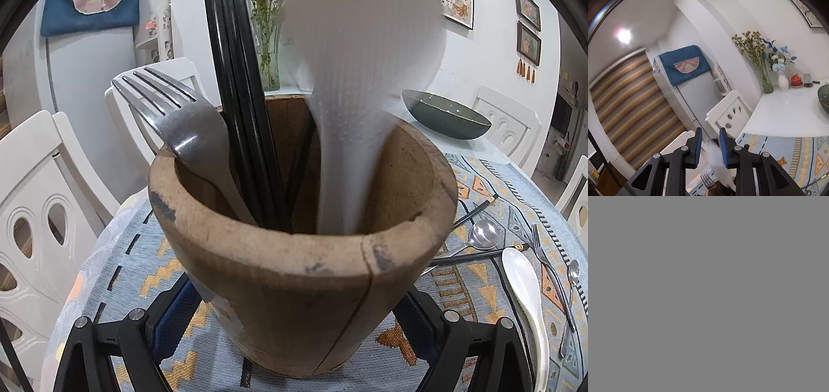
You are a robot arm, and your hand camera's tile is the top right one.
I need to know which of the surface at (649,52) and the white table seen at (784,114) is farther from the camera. The surface at (649,52).
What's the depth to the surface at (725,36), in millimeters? 577 millimeters.
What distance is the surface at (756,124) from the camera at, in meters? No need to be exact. 0.47 meters.
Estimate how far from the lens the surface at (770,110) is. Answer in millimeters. 503 millimeters.
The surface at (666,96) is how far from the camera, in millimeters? 1191 millimeters.
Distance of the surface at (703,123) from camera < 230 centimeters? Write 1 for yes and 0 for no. 1
